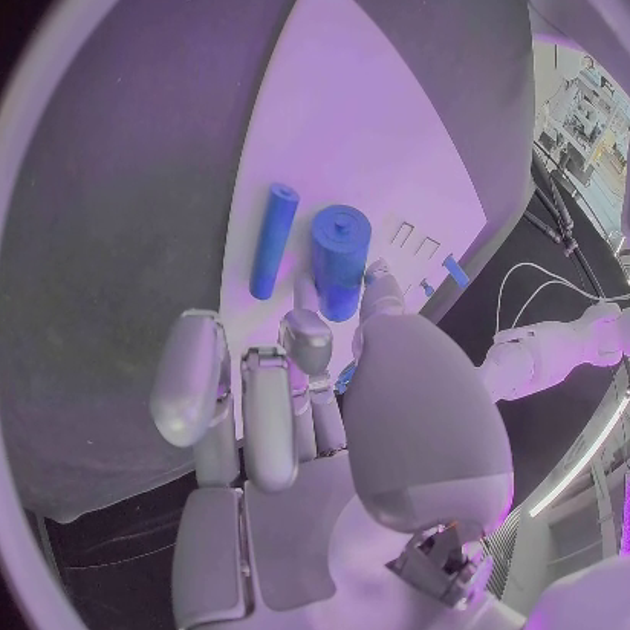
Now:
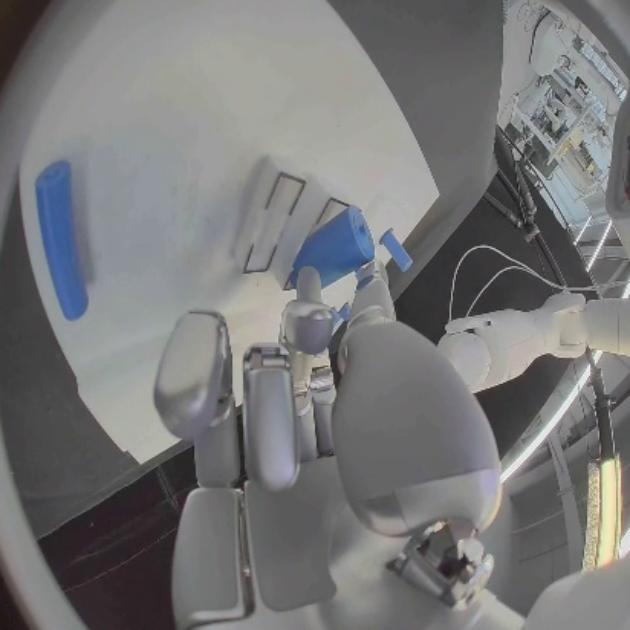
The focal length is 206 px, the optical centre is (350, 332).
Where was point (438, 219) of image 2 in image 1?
[485, 240]
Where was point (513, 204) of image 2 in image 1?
[551, 219]
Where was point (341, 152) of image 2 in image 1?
[430, 200]
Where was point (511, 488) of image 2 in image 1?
[550, 517]
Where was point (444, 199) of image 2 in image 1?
[491, 224]
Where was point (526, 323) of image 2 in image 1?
[566, 333]
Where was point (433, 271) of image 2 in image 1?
[479, 288]
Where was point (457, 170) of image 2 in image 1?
[502, 198]
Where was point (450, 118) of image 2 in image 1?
[497, 162]
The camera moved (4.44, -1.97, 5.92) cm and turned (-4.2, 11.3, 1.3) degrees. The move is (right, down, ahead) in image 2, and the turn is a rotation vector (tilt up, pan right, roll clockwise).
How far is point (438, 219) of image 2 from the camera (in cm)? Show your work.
Same point in image 1: (485, 240)
Lens distortion: too large to triangulate
Depth by eye ≈ 37.7 cm
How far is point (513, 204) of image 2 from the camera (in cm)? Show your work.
Same point in image 1: (551, 219)
Lens distortion: too large to triangulate
Depth by eye ≈ 53.5 cm
